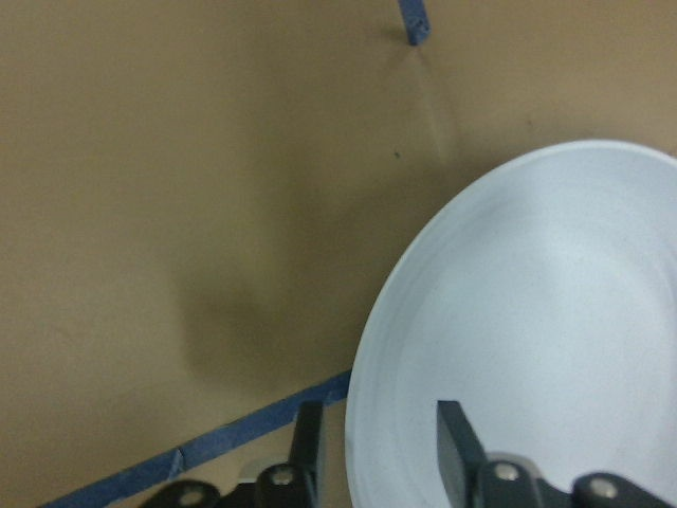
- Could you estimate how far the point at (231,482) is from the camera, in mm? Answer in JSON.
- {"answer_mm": 124}
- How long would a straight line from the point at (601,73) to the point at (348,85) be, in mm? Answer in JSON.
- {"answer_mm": 113}
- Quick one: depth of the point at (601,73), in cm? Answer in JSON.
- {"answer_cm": 20.9}
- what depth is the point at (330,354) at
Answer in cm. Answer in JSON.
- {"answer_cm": 18.8}
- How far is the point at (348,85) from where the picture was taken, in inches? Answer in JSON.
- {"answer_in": 7.1}
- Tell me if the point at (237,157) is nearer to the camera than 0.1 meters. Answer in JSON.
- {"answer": false}
